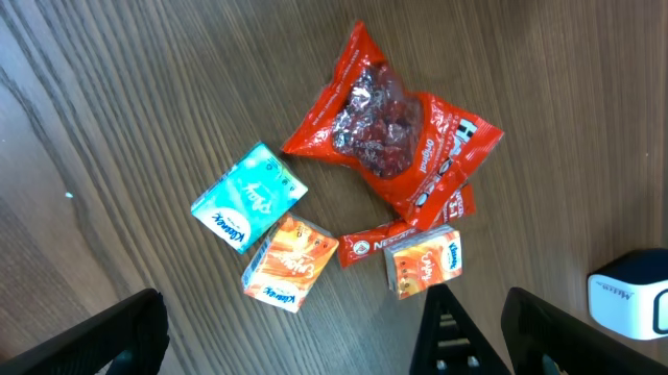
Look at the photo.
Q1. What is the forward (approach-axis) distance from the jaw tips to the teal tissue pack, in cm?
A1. 15

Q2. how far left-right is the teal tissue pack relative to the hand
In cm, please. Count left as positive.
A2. +6

